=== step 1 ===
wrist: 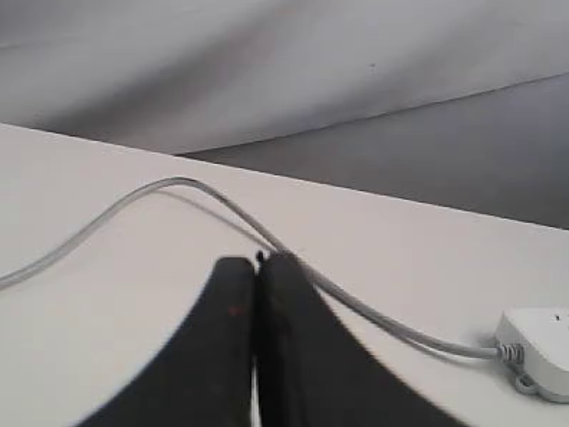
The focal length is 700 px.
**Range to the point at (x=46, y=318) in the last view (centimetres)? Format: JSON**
{"estimate_cm": 45.7}

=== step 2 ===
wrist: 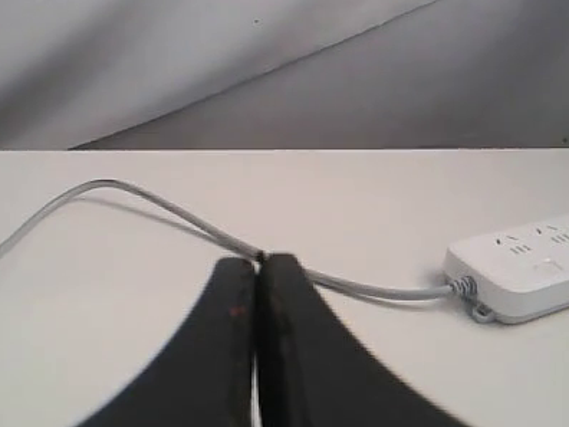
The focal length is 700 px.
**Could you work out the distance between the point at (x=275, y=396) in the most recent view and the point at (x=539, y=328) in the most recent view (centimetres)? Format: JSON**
{"estimate_cm": 44.0}

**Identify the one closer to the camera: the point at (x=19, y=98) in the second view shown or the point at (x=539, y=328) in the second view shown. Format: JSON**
{"estimate": "point at (x=539, y=328) in the second view shown"}

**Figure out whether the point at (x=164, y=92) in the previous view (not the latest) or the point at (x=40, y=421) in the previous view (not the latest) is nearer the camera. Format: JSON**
{"estimate": "point at (x=40, y=421) in the previous view (not the latest)"}

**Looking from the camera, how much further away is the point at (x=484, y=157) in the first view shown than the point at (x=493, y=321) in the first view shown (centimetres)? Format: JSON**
{"estimate_cm": 44.7}

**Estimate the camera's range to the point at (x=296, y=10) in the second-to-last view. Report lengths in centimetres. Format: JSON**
{"estimate_cm": 88.6}

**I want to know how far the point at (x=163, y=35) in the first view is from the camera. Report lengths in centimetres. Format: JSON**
{"estimate_cm": 88.1}

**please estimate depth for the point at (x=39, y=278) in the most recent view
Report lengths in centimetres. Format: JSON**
{"estimate_cm": 50.1}

